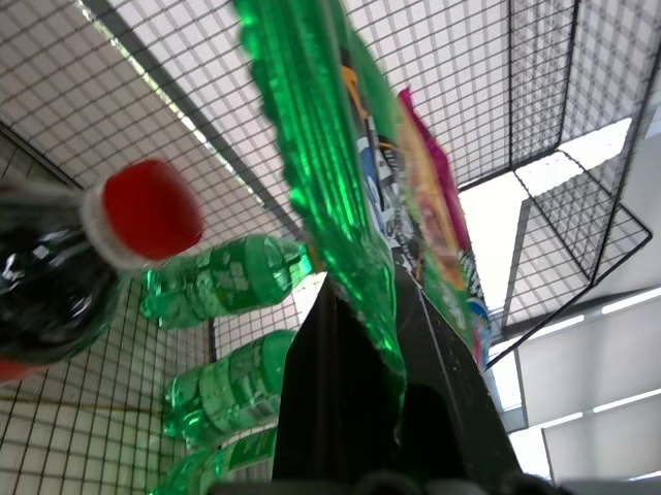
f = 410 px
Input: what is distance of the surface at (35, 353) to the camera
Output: Around 128mm
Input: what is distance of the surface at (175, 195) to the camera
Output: Around 128mm
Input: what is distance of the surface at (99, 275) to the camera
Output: Around 130mm
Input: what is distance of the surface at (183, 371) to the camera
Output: Around 362mm
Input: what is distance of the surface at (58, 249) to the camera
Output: Around 124mm
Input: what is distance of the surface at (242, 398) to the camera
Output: Around 293mm
